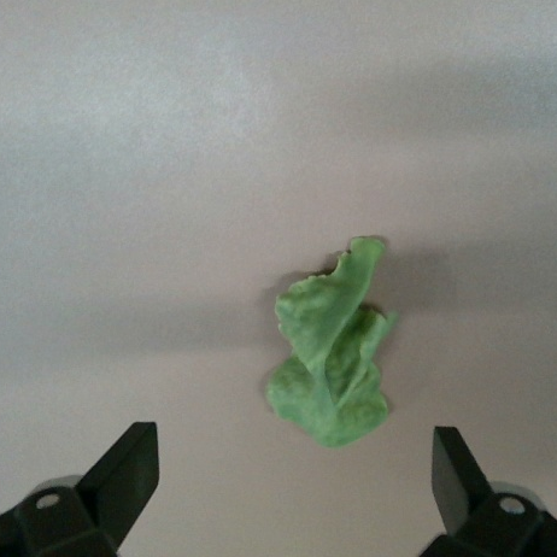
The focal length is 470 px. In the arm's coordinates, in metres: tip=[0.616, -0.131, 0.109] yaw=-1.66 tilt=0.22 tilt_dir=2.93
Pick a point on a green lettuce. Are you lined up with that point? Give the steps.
Green lettuce: pixel (326, 387)
Going straight down, the gripper lands at: (309, 349)
Offset right in the image ≈ 0.008 m
Offset up in the image ≈ -0.019 m
Image right, in the arm's axes = (cos(yaw), sin(yaw)) = (cos(-1.66), sin(-1.66)) = (-0.089, -0.996)
Image up, in the arm's axes = (-sin(yaw), cos(yaw)) = (0.996, -0.089)
Move = offset right · image right + offset up · image up = 0.008 · (-0.089, -0.996) + (-0.019) · (0.996, -0.089) = (-0.020, -0.006) m
Goal = tip + move = (0.616, -0.131) + (-0.020, -0.006) = (0.596, -0.137) m
Length of the move = √((-0.020)² + (-0.006)²) = 0.021 m
Lined up (within 0.02 m)? 0.021 ≥ 0.02, so no
